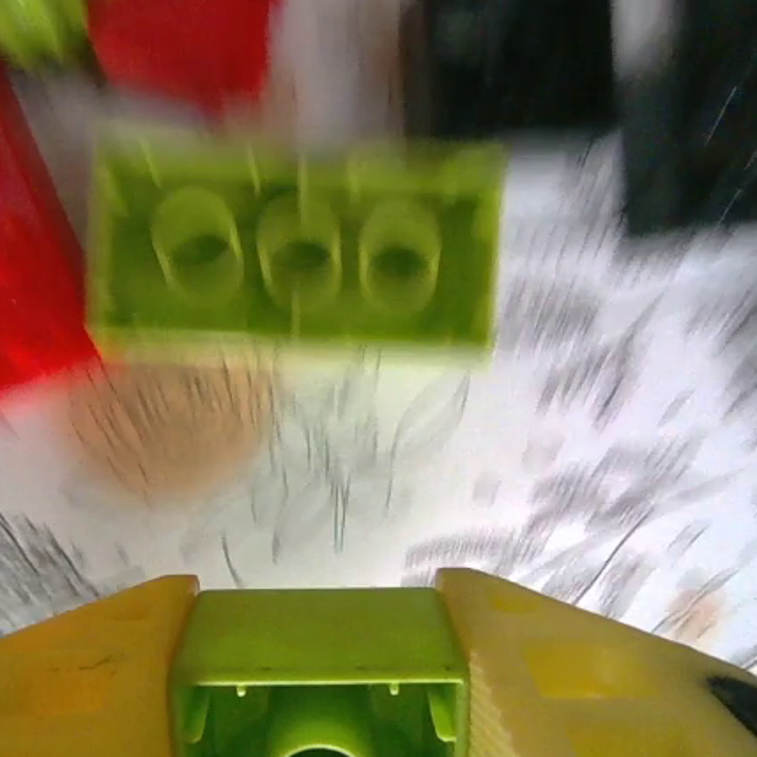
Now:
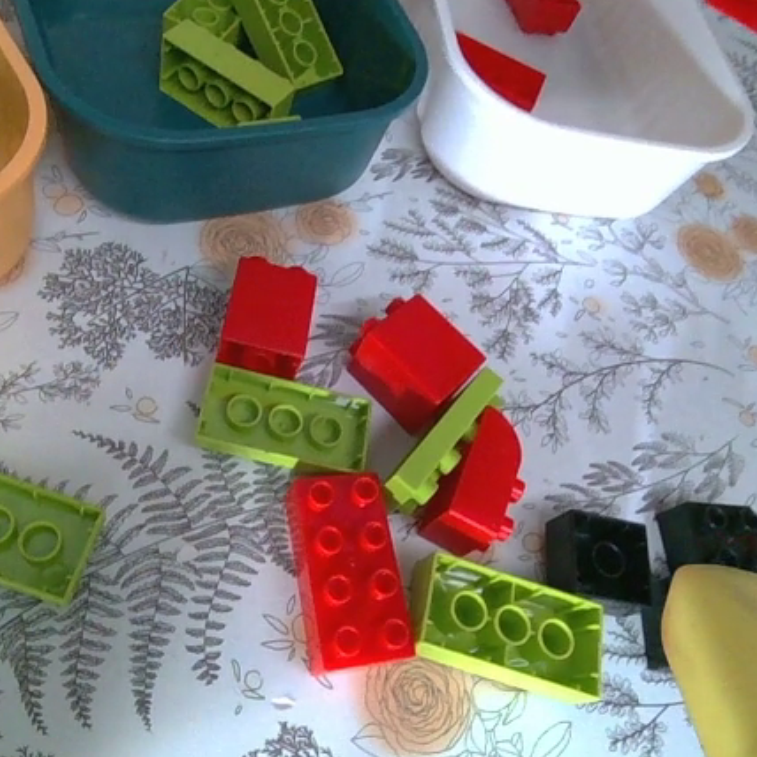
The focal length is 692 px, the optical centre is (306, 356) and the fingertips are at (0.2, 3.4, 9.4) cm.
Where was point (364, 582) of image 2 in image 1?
out of view
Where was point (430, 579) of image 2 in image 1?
[100, 205]
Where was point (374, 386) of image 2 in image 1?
out of view
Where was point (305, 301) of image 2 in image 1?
out of view
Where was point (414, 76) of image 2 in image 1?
out of view
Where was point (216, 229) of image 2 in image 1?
out of view
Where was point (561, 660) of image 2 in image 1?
[417, 297]
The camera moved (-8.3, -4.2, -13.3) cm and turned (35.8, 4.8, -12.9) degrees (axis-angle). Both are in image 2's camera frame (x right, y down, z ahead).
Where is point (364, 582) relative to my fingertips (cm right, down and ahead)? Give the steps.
Match in image 1: out of view, so can't triangulate
Depth ≈ 22.8 cm
Right of the camera = (x − centre x) × depth / focal length = (364 − 306) × 22.8 / 692 = 1.9 cm
Down from the camera = (y − centre y) × depth / focal length = (582 − 356) × 22.8 / 692 = 7.4 cm
Offset = (right, down, depth) − fingertips = (1.9, 7.4, 22.8) − (0.2, 3.4, 9.4) = (1.7, 4.0, 13.4) cm
Between the fingers? no
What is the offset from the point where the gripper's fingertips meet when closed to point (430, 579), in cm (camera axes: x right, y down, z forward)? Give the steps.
Match in image 1: (100, 205)
Lens distortion: small
Corrected for the turn = (100, 205) rotated by (-35.8, -4.8, 12.9) degrees = (14, 599)
Parallax in x = 14 − 430 = -416 px
Pixels from centre = 14 − 306 = -292 px
Depth = (focal length × move right − pixels from centre × move ahead) / parallax = (692 × (-8.3) − (-292) × (-13.3)) / (-416) = (-5743.6 − 3883.6) / (-416) = -9627.2 / (-416) = 23.1 cm
Right of the camera = (x − centre x) × depth / focal length = (430 − 306) × 23.1 / 692 = 4.1 cm
Down from the camera = (y − centre y) × depth / focal length = (579 − 356) × 23.1 / 692 = 7.4 cm
Offset = (right, down, depth) − fingertips = (4.1, 7.4, 23.1) − (0.2, 3.4, 9.4) = (3.9, 4.0, 13.7) cm
Between the fingers? no
